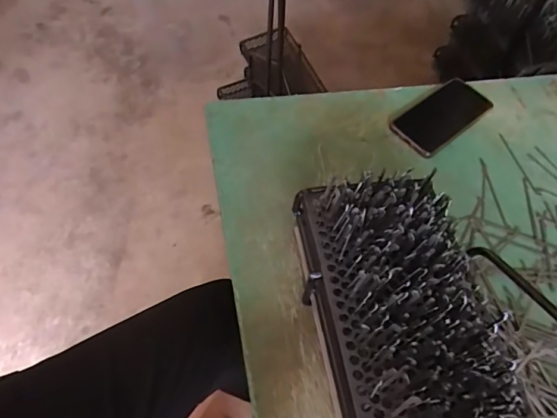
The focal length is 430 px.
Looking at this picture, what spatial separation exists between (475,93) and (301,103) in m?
0.272

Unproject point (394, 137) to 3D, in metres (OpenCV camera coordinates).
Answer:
(0.164, -0.101, 0.612)

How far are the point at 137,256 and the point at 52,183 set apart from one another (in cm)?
35.8

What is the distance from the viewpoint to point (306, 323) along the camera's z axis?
45.4cm

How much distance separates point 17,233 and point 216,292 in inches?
33.76

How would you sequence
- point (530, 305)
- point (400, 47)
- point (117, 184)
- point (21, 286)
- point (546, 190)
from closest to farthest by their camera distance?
point (530, 305) → point (546, 190) → point (21, 286) → point (117, 184) → point (400, 47)

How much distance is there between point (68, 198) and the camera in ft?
4.049

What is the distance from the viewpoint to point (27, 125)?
1.351m

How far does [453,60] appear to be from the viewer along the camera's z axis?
5.053ft

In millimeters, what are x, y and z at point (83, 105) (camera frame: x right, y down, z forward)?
(-660, -350, 1467)

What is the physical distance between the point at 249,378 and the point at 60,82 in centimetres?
141.5

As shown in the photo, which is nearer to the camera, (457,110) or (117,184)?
(457,110)

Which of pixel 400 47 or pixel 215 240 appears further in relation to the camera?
pixel 400 47

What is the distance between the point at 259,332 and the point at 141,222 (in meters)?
0.849

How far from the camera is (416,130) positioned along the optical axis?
620 millimetres

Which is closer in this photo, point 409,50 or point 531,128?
point 531,128

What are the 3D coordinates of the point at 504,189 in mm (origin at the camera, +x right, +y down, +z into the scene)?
(308, -27, 589)

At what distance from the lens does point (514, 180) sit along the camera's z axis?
1.961 feet

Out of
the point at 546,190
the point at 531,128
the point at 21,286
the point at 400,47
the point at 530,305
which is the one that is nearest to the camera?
the point at 530,305

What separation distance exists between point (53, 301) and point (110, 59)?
0.879 meters

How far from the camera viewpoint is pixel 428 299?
13.71 inches

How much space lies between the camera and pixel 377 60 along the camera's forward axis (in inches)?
65.90

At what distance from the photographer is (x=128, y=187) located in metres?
1.272
